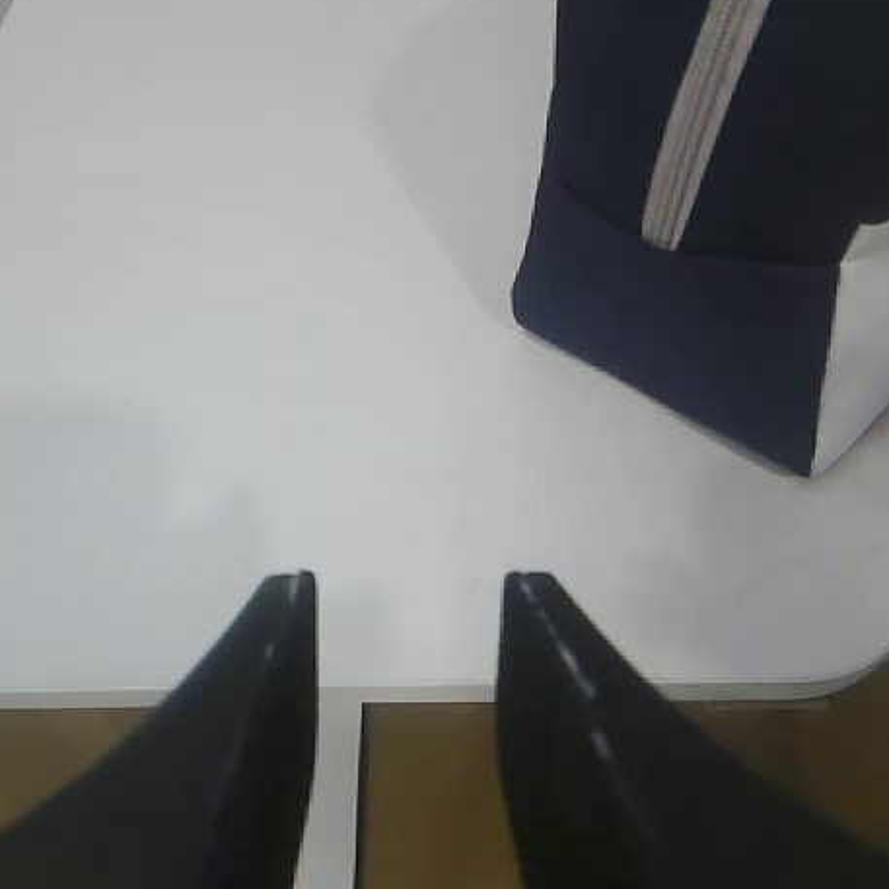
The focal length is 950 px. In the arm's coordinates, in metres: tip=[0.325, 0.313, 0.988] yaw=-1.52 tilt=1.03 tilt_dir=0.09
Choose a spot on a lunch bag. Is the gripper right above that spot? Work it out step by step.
Lunch bag: at (740, 189)
Where the gripper would land: below the image
Error right in the image ≈ 0.085 m
Error up in the image ≈ 0.151 m
Image right, in the arm's axes = (cos(yaw), sin(yaw)) = (cos(-1.52), sin(-1.52)) = (0.051, -0.999)
Image up, in the arm's axes = (-sin(yaw), cos(yaw)) = (0.999, 0.051)
Move = error right × image right + error up × image up = 0.085 × (0.051, -0.999) + 0.151 × (0.999, 0.051) = (0.155, -0.077) m
New position = tip + move = (0.325, 0.313) + (0.155, -0.077) = (0.480, 0.236) m
Distance to move = √(0.155² + (-0.077)²) = 0.173 m
Lined up (within 0.02 m)? 0.173 ≥ 0.02, so no
